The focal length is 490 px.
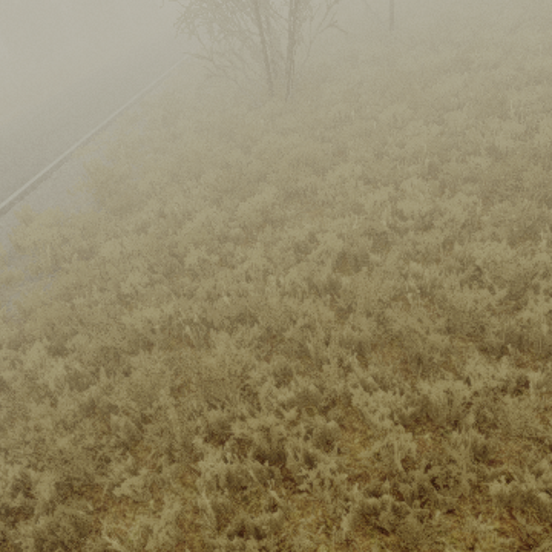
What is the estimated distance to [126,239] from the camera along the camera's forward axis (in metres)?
8.37

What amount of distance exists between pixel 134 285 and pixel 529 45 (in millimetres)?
10414

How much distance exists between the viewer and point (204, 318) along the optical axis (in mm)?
6248

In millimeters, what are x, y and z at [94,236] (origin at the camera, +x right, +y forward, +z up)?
(-3499, 8985, 751)

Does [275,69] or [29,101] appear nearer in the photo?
[275,69]

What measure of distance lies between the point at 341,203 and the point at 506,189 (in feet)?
7.23

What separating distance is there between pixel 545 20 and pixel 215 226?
10912mm

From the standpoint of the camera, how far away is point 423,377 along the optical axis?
5170 mm

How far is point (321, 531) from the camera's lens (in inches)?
157

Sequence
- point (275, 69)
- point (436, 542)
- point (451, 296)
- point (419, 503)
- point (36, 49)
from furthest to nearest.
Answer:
point (36, 49) > point (275, 69) > point (451, 296) > point (419, 503) > point (436, 542)

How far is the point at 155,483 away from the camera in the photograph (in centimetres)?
454

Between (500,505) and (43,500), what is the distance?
3.82m

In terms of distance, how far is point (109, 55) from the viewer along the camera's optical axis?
3314 centimetres

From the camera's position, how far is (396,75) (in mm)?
11843

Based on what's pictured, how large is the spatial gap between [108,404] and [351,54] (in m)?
13.1

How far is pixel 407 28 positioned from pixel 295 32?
705cm

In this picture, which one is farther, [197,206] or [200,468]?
[197,206]

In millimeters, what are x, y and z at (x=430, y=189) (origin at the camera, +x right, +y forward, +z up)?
(2148, 7686, 1237)

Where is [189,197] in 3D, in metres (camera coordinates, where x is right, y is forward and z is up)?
(-1.77, 9.69, 1.56)

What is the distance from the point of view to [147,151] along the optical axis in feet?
42.0

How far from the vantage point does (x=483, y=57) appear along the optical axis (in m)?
11.7

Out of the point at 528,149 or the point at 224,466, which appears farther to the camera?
the point at 528,149

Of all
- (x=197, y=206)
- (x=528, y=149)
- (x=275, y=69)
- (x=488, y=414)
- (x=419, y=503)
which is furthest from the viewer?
(x=275, y=69)
